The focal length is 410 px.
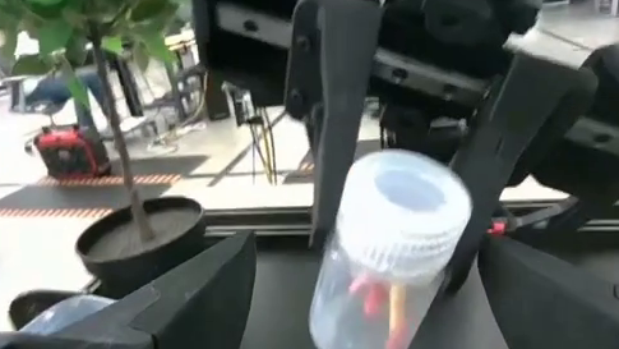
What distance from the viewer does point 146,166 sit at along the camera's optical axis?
11.214 ft

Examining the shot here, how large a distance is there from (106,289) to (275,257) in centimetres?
18.2

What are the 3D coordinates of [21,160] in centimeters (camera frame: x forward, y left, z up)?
(386.9, 261.7, 12.7)

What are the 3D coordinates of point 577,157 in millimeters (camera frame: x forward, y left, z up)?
(155, -105, 6)

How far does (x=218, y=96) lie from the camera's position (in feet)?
12.876

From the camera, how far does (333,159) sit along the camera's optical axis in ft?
0.403

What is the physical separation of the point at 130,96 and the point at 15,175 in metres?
1.158

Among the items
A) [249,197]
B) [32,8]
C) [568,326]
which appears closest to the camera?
[568,326]

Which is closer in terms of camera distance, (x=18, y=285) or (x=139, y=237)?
(x=139, y=237)

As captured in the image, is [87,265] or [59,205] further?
[59,205]

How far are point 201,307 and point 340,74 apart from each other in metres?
0.084

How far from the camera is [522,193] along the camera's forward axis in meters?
0.515

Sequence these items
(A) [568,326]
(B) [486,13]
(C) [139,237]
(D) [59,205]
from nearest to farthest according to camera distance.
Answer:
(A) [568,326]
(B) [486,13]
(C) [139,237]
(D) [59,205]

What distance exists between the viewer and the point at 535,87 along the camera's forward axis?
123mm

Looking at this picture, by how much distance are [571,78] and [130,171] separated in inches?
14.76

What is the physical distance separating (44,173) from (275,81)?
405.1cm

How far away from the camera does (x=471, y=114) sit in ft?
0.505

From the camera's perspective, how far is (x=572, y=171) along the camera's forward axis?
0.524 feet

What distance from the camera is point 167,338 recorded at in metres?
0.062

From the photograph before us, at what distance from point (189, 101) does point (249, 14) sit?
4.059m

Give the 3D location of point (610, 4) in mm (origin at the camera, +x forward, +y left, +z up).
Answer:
(4333, -3315, 1869)

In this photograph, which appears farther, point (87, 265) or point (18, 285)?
point (18, 285)

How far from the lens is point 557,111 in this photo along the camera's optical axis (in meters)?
0.129
